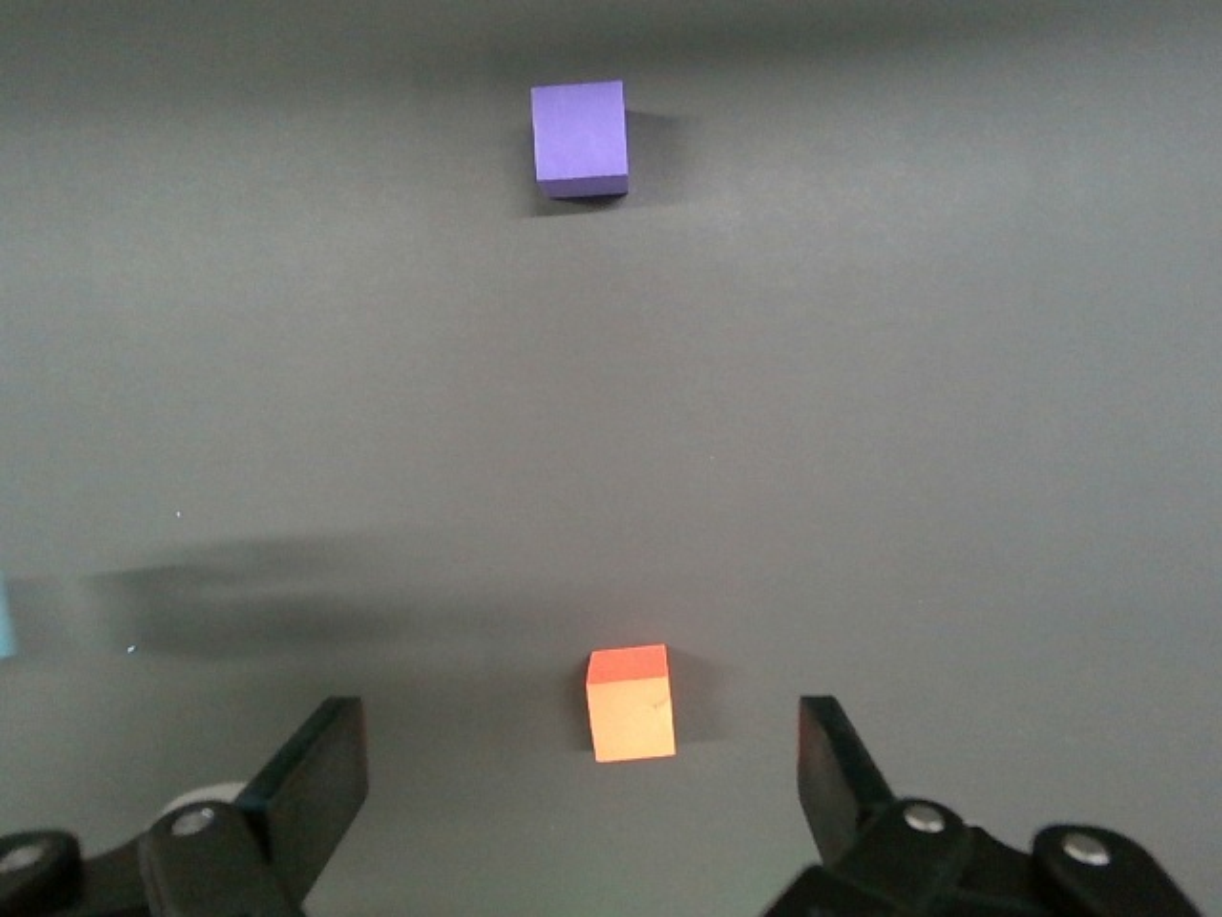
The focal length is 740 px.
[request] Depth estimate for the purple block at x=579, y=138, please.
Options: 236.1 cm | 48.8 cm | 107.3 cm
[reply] 48.8 cm
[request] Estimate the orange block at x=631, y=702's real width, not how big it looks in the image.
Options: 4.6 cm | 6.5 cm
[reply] 6.5 cm
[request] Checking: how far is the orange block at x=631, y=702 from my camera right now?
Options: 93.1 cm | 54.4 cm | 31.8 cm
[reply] 54.4 cm
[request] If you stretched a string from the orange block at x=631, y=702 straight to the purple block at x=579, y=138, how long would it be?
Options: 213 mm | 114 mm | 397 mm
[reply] 397 mm
